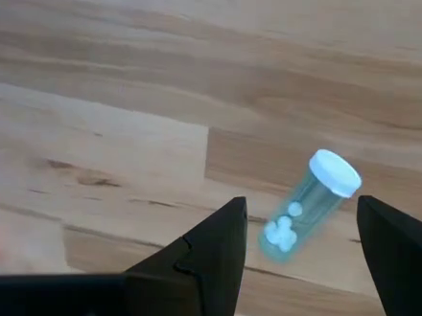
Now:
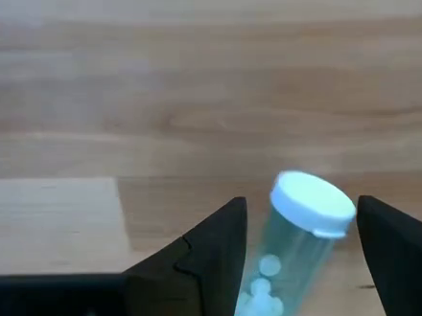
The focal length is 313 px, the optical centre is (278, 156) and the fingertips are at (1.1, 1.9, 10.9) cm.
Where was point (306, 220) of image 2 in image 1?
[328, 182]
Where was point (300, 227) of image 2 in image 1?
[323, 187]
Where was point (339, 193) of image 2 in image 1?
[353, 171]
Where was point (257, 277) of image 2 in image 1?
[285, 215]
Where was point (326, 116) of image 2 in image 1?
[358, 119]
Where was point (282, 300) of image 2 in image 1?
[297, 234]
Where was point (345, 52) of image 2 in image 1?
[381, 81]
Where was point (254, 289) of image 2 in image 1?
[280, 223]
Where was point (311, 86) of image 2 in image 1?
[353, 98]
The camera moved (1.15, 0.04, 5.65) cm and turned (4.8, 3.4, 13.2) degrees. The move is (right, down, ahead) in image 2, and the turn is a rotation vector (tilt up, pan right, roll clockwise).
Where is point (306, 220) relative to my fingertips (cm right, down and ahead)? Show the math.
In image 1: (328, 182)
Lens distortion: small
Without the rotation = (328, 182) rotated by (-4.8, -3.4, -13.2) degrees = (317, 198)
Disparity in y = 198 - 220 = -22 px
Pixels from centre = 198 - 156 = 42 px
Depth = (focal length * move down - pixels from centre * move ahead) / disparity = (313 * 0.04 - 42 * 5.65) / (-22) = (12.52 - 237.3) / (-22) = -224.78 / (-22) = 10.2 cm
Right of the camera = (x - centre x) * depth / focal length = (306 - 278) * 10.2 / 313 = 0.9 cm
Down from the camera = (y - centre y) * depth / focal length = (220 - 156) * 10.2 / 313 = 2.1 cm
From the fingertips = (right, down, depth) - fingertips = (0.9, 2.1, 10.2) - (1.1, 1.9, 10.9) = (-0.2, 0.2, -0.7) cm
Between the fingers? yes
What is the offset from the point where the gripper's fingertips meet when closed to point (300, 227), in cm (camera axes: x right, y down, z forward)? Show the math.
In image 1: (323, 187)
Lens distortion: small
Without the rotation = (323, 187) rotated by (-4.8, -3.4, -13.2) degrees = (314, 204)
Disparity in y = 204 - 227 = -23 px
Pixels from centre = 204 - 156 = 48 px
Depth = (focal length * move down - pixels from centre * move ahead) / disparity = (313 * 0.04 - 48 * 5.65) / (-23) = (12.52 - 271.2) / (-23) = -258.68 / (-23) = 11.2 cm
Right of the camera = (x - centre x) * depth / focal length = (300 - 278) * 11.2 / 313 = 0.8 cm
Down from the camera = (y - centre y) * depth / focal length = (227 - 156) * 11.2 / 313 = 2.5 cm
From the fingertips = (right, down, depth) - fingertips = (0.8, 2.5, 11.2) - (1.1, 1.9, 10.9) = (-0.3, 0.6, 0.3) cm
Between the fingers? yes
